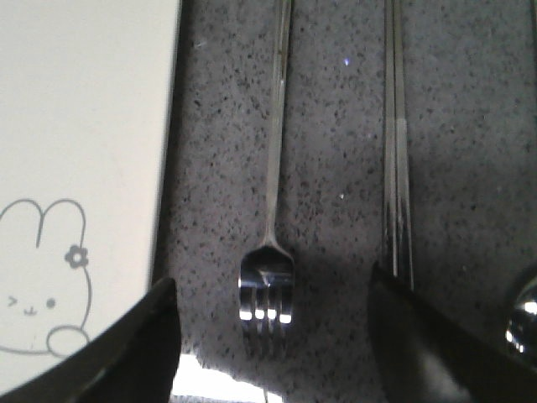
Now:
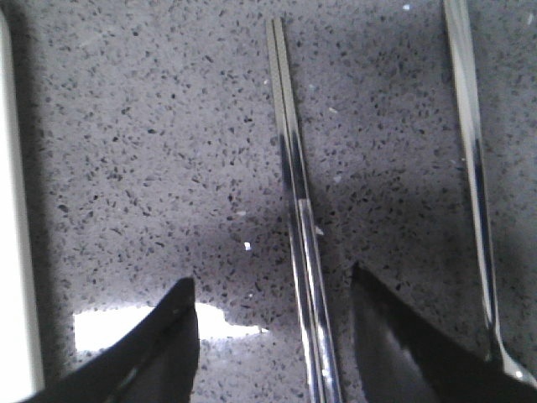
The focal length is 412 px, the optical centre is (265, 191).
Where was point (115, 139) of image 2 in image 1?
[249, 56]
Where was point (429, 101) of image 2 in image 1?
[514, 60]
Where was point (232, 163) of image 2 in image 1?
[341, 86]
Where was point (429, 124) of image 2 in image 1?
[512, 78]
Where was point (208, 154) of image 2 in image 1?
[323, 77]
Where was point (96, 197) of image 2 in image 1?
[225, 98]
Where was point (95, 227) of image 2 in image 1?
[220, 121]
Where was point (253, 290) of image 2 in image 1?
[345, 190]
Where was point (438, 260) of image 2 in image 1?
[510, 188]
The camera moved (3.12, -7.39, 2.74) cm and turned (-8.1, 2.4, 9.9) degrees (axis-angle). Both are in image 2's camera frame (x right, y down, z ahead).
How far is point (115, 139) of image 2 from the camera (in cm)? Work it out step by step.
Same point in image 1: (249, 56)
Lens distortion: small
Corrected for the turn = (249, 56) rotated by (8.1, -2.4, -9.9) degrees = (201, -6)
Shift in y = -6 - 139 = -145 px
Pixels from centre = -6 - 191 = -197 px
Depth = (focal length × move down - pixels from centre × move ahead) / shift = (412 × (-7.39) - (-197) × 2.74) / (-145) = (-3044.68 - (-539.78)) / (-145) = -2504.9 / (-145) = 17.3 cm
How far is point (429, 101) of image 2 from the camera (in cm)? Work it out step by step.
Same point in image 1: (514, 60)
Lens distortion: small
Corrected for the turn = (514, 60) rotated by (8.1, -2.4, -9.9) degrees = (474, -46)
Shift in y = -46 - 101 = -147 px
Pixels from centre = -46 - 191 = -237 px
Depth = (focal length × move down - pixels from centre × move ahead) / shift = (412 × (-7.39) - (-237) × 2.74) / (-147) = (-3044.68 - (-649.38)) / (-147) = -2395.3 / (-147) = 16.3 cm
